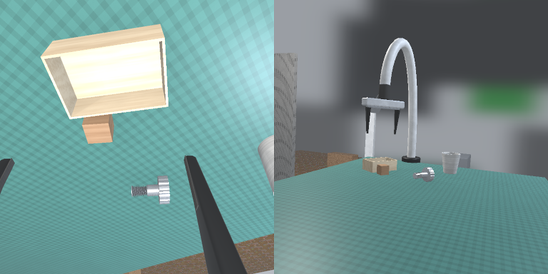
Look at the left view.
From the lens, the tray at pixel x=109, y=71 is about 24 centimetres away.
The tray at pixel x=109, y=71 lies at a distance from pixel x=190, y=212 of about 37 centimetres.
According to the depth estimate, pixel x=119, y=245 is 60 centimetres from the camera.
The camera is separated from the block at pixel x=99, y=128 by 26 centimetres.
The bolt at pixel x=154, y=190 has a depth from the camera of 36 centimetres.
